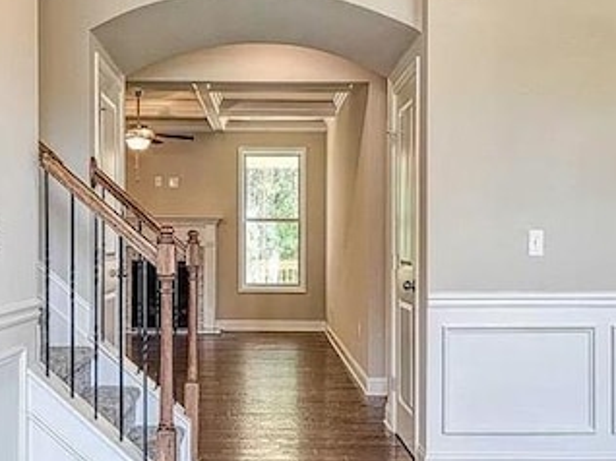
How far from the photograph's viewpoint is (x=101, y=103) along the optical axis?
4.57 m

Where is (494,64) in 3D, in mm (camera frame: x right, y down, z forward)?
(914, -812, 4125)

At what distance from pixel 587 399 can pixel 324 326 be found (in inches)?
256

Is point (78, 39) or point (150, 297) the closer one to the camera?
point (78, 39)

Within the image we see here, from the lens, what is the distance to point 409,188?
4766 millimetres

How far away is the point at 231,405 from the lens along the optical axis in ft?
19.0

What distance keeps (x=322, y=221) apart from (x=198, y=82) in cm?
449

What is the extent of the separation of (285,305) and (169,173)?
2.26m

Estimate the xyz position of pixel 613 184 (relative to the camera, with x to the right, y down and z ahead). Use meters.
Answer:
(1.49, -0.22, 4.14)

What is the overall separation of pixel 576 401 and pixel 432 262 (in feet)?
3.23

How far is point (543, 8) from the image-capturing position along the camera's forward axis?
163 inches

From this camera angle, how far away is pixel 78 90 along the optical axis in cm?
414

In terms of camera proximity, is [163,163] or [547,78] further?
[163,163]

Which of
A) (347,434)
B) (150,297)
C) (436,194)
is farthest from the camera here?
(150,297)

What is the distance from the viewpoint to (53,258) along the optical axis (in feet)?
13.6

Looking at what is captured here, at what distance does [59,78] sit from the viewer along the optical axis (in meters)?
4.12

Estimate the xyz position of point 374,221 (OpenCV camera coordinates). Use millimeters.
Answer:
(504, -65, 6320)

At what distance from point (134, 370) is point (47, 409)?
3.31ft

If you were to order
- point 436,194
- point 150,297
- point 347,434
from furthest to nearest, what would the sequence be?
point 150,297
point 347,434
point 436,194

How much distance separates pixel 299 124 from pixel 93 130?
20.4ft

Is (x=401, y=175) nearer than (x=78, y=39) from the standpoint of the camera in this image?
No

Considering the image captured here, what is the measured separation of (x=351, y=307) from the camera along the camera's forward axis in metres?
7.60

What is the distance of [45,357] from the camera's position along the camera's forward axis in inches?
139
